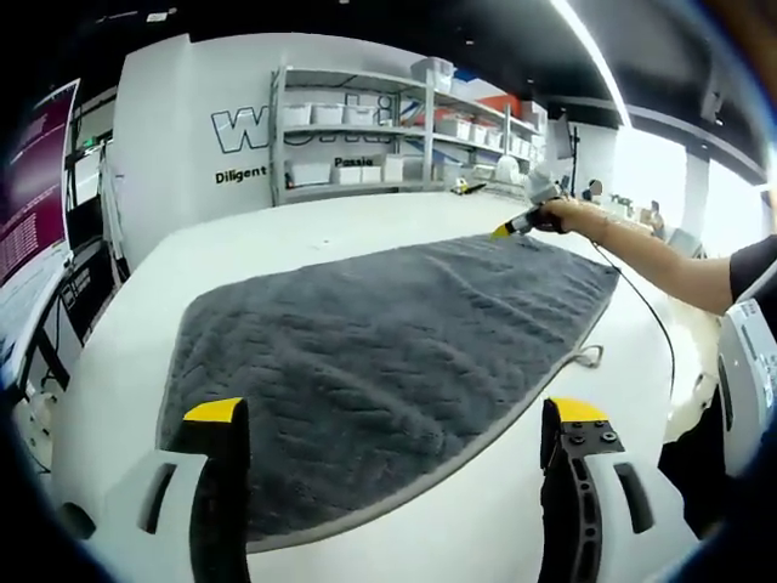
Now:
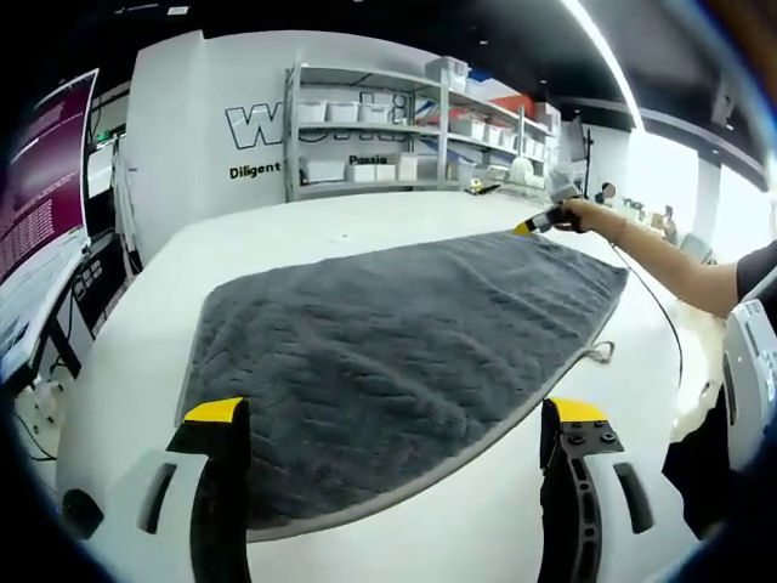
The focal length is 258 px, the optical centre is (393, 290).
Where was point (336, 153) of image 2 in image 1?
[322, 156]
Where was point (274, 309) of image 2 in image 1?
[251, 319]
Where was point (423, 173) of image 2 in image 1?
[408, 174]
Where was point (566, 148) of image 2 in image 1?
[552, 147]
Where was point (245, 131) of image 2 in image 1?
[231, 135]
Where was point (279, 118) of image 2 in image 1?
[265, 121]
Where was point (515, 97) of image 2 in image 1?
[501, 97]
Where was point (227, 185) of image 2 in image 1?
[213, 190]
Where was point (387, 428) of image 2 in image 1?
[361, 444]
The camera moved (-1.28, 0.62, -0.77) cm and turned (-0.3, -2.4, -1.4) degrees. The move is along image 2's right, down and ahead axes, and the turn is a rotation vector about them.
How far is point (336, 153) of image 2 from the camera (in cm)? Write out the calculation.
In image 1: (322, 156)
Lens distortion: too large to triangulate
Depth ≈ 246.2 cm
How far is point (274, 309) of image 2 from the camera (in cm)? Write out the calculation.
In image 1: (251, 319)
Lens distortion: too large to triangulate
Depth ≈ 26.2 cm
